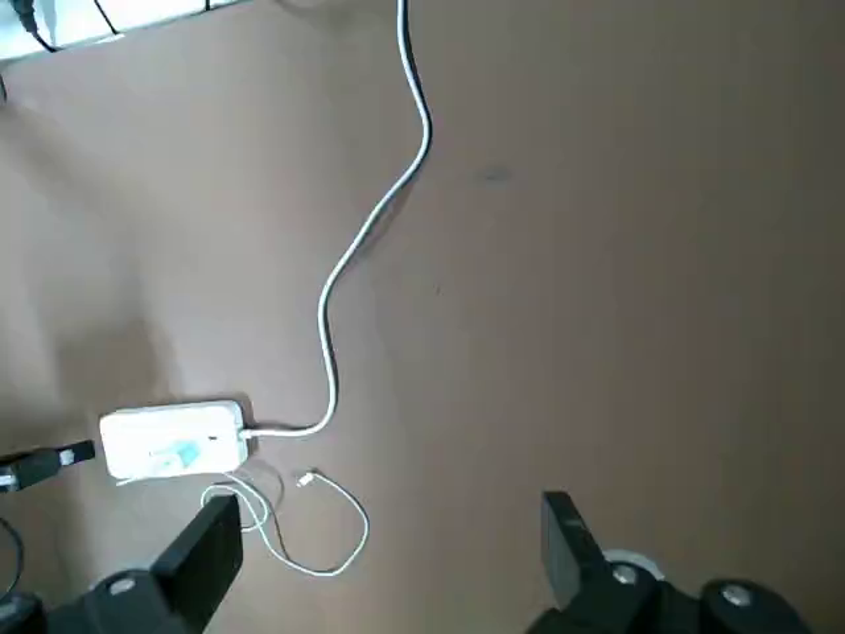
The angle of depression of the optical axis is 81°.
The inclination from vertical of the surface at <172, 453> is 89°.
